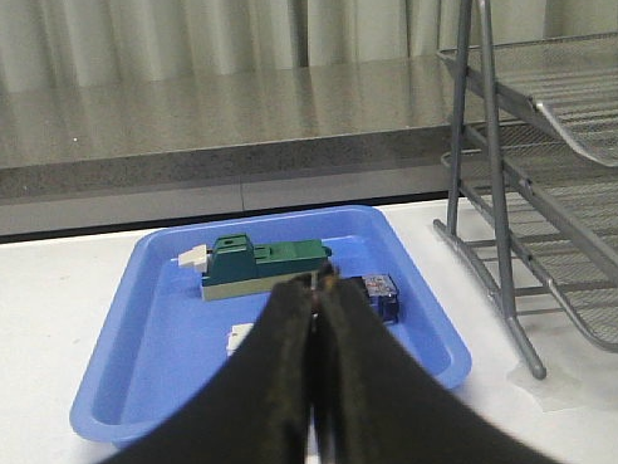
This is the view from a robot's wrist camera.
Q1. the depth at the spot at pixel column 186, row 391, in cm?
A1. 45.9

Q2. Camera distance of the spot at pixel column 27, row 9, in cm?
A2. 125.2

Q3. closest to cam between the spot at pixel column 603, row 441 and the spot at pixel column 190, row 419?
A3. spot at pixel column 190, row 419

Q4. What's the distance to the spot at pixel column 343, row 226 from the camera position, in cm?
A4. 67.9

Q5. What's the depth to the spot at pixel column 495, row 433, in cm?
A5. 7.2

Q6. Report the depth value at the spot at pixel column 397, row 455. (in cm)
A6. 6.7

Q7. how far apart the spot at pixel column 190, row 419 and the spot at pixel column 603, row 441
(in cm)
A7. 37.4

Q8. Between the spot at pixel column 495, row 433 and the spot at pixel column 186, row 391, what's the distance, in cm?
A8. 41.3

